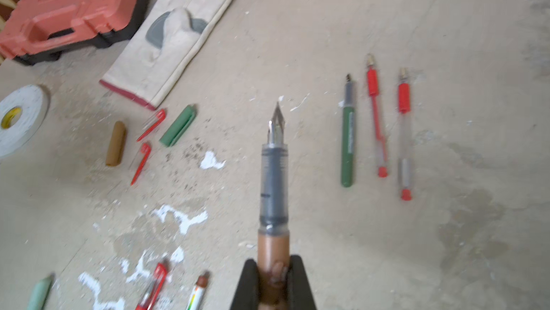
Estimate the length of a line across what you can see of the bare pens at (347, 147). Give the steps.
True size ≈ 12.2 cm
Edges: (346, 187), (350, 75)
Size in pixels = √((350 − 346)² + (187 − 75)²) = 112 px
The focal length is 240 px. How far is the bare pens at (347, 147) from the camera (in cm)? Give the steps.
Distance from the camera = focal length × true size ÷ size in pixels = 240 × 12.2 ÷ 112 = 26.1 cm
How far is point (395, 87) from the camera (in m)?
0.264
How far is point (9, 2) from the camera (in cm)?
53.5
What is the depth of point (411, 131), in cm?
24.1
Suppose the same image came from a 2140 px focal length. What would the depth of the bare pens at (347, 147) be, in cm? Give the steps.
Distance from the camera = focal length × true size ÷ size in pixels = 2140 × 12.2 ÷ 112 = 233.1 cm
